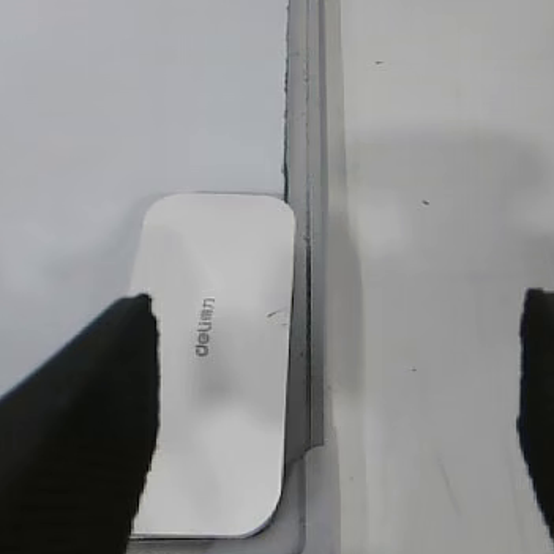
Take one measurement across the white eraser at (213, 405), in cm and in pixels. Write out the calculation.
True size ≈ 13.8 cm
Edges: (213, 193), (213, 539)
Size in the image = 539 - 193 = 346 px
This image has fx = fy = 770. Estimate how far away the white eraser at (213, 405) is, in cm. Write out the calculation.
Depth = focal length * true size / size in the image = 770 * 13.8 / 346 = 30.7 cm
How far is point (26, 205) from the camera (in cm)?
35.6
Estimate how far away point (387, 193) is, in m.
0.380
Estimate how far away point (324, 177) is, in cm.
38.1
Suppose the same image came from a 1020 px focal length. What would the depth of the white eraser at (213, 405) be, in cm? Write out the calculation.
Depth = focal length * true size / size in the image = 1020 * 13.8 / 346 = 40.7 cm
